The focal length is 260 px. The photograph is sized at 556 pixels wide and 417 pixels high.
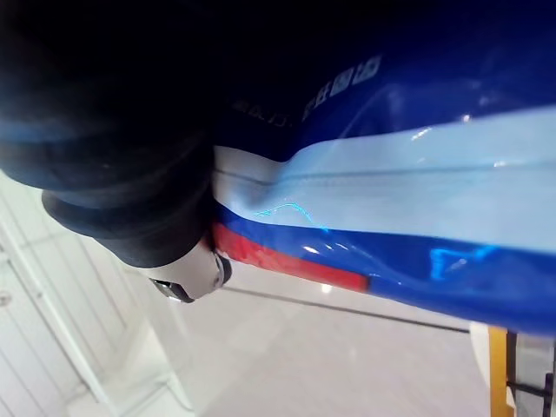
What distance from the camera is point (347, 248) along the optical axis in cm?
7.0

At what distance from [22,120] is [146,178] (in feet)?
0.100

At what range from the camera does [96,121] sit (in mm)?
73

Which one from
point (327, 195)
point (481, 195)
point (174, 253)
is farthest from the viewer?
point (174, 253)

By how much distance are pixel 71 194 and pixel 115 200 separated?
11 mm

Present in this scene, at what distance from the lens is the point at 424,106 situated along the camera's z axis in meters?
0.044

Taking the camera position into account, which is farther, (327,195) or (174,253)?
(174,253)

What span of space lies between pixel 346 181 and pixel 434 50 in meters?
0.040

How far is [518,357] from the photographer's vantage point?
0.258m

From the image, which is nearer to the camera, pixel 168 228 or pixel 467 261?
pixel 467 261

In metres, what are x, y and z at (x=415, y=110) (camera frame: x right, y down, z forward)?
(0.025, -0.018, 0.045)

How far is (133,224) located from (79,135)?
2.6 centimetres

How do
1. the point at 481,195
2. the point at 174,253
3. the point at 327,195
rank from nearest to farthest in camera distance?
1. the point at 481,195
2. the point at 327,195
3. the point at 174,253

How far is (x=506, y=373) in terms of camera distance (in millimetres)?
269

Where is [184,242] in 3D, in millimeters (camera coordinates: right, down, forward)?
(-27, 8, 83)

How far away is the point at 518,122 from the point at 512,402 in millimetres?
389

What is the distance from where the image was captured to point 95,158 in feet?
0.200

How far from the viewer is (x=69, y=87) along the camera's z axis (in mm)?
76

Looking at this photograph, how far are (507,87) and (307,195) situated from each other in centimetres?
4.3

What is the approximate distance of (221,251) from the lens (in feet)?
0.279

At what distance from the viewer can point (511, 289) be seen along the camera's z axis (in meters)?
0.036

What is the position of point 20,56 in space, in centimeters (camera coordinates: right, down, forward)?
(-5.0, -3.2, 5.1)

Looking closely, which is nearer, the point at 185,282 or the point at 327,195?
the point at 327,195
